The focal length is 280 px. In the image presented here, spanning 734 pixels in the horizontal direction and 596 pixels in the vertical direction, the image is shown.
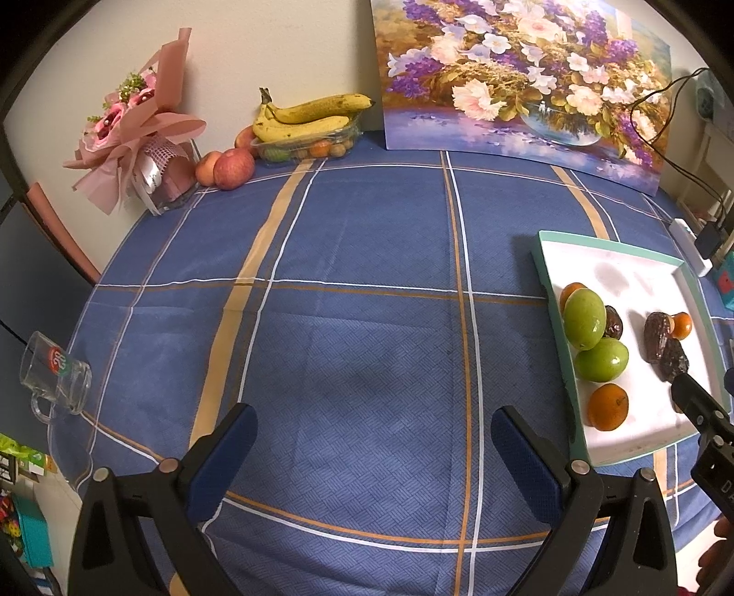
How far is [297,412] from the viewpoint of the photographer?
209mm

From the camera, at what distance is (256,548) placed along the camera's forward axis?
0.495 feet

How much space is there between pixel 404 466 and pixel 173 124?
513mm

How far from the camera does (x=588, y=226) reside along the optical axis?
273 mm

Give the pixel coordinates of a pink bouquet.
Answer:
(138, 138)

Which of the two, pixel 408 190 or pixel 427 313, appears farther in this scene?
pixel 408 190

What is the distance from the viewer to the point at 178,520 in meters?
0.042

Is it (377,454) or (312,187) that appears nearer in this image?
(377,454)

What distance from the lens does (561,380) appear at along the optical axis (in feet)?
0.639

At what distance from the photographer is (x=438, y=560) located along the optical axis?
13.9cm

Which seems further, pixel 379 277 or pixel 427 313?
pixel 379 277

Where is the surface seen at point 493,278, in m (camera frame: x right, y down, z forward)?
(0.120, -0.043, 0.253)

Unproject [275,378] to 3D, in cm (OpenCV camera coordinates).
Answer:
(-8.1, 4.8, 22.5)

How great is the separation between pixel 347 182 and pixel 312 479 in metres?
0.357

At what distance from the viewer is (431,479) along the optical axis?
173 millimetres

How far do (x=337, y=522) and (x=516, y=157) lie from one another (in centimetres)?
54.1

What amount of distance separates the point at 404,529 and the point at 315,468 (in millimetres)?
79

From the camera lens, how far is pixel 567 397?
178 mm

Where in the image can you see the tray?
(551, 294)

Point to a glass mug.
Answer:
(55,376)
